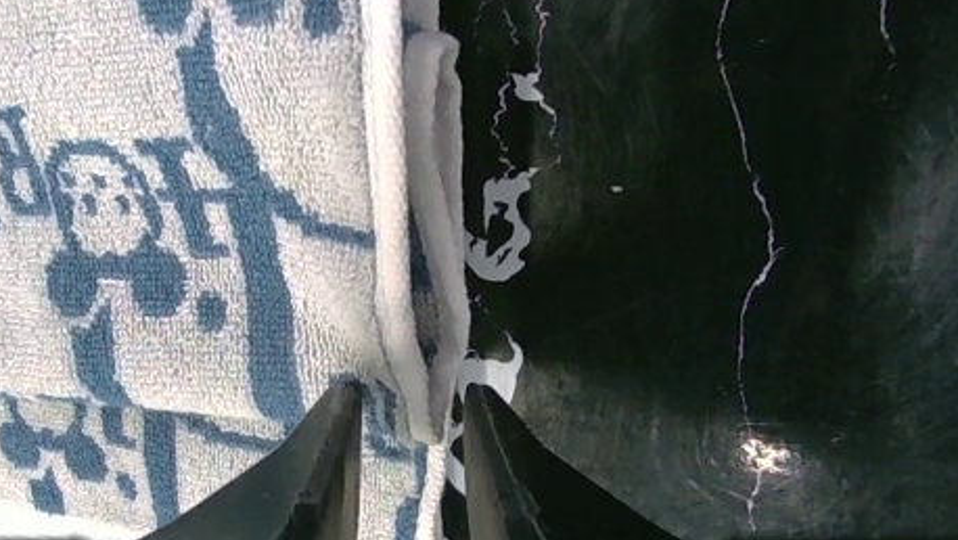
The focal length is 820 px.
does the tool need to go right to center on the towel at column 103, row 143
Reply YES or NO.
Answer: NO
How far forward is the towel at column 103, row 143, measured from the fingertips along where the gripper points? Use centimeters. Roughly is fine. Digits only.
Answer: 4
